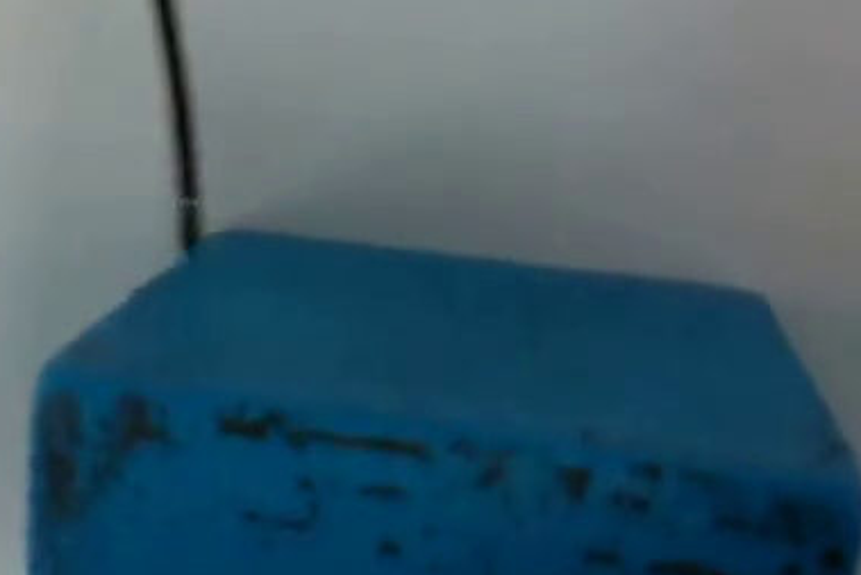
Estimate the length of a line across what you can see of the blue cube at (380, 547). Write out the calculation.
Physical span ≈ 5.2 cm
Edges: (27, 536), (856, 563)
Span in pixels = √((856 - 27)² + (563 - 536)²) = 829 px
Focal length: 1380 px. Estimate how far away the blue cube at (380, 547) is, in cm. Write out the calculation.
Distance from the camera = focal length · physical span / span in pixels = 1380 · 5.2 / 829 = 8.7 cm
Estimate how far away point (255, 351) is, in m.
0.10
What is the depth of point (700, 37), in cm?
12.4
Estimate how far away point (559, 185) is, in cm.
12.9
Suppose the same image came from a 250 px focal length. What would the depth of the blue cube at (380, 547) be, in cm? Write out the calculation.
Distance from the camera = focal length · physical span / span in pixels = 250 · 5.2 / 829 = 1.6 cm
